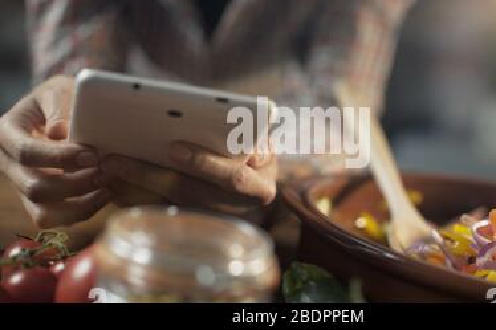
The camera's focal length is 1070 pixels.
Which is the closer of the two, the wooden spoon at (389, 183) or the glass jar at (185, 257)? the glass jar
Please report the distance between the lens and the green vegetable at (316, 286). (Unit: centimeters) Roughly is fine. 76 cm
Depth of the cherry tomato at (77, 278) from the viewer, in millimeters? 700 mm
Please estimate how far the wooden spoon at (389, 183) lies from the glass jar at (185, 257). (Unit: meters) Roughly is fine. 0.44 m
